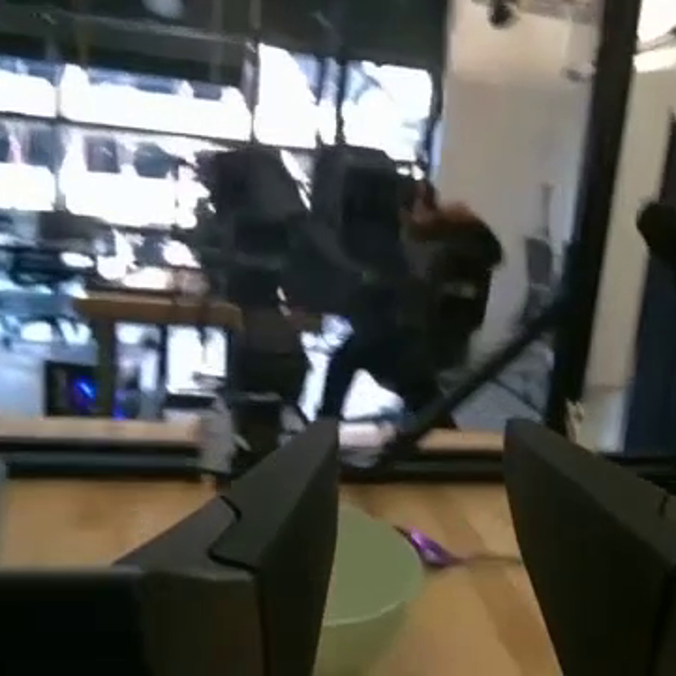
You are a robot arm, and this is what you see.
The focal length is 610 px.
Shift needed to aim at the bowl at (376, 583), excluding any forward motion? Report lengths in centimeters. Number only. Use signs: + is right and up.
[-0.7, -26.6]

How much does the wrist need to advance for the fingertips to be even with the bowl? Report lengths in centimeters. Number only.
26.7

